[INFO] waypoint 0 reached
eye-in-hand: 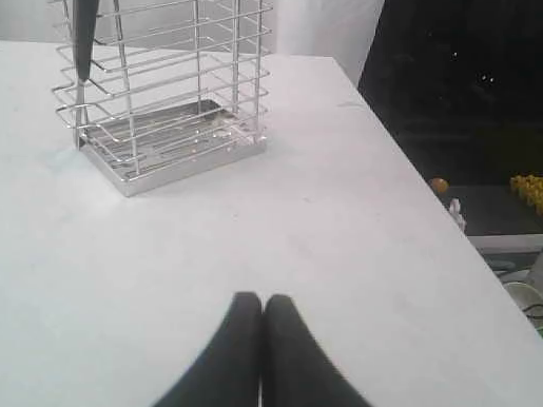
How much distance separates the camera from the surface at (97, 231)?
approximately 15.9 inches
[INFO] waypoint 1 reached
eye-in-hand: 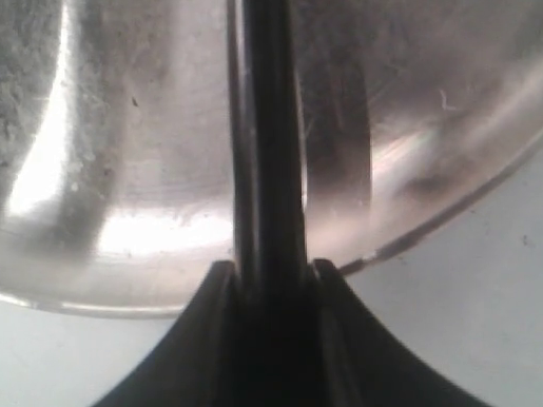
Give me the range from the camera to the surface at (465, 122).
approximately 5.0 inches
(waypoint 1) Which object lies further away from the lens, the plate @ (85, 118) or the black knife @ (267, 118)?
the plate
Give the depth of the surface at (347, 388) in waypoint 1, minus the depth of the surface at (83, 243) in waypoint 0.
-12.6 inches
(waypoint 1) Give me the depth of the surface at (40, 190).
approximately 5.7 inches
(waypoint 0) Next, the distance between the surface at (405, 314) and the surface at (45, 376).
approximately 8.9 inches
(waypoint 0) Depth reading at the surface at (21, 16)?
approximately 27.2 inches
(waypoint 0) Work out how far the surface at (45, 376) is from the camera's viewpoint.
approximately 11.7 inches
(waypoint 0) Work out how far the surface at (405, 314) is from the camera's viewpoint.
approximately 13.9 inches
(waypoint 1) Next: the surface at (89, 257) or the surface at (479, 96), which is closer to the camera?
the surface at (479, 96)
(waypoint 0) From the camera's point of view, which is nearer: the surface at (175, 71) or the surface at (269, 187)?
the surface at (269, 187)
